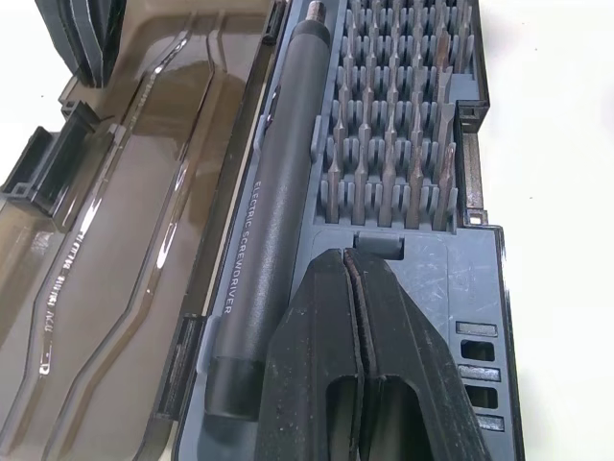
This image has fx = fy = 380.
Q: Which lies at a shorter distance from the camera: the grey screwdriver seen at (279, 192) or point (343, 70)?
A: grey screwdriver seen at (279, 192)
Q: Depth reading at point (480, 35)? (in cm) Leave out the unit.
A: 14.3
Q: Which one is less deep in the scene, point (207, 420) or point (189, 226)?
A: point (207, 420)
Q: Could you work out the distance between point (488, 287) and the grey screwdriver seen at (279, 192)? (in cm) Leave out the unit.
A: 6.2
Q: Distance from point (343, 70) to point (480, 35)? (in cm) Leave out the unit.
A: 5.5
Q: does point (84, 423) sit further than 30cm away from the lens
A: no
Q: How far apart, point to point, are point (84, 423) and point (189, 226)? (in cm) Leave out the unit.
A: 6.8
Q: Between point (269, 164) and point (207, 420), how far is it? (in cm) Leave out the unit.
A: 7.2
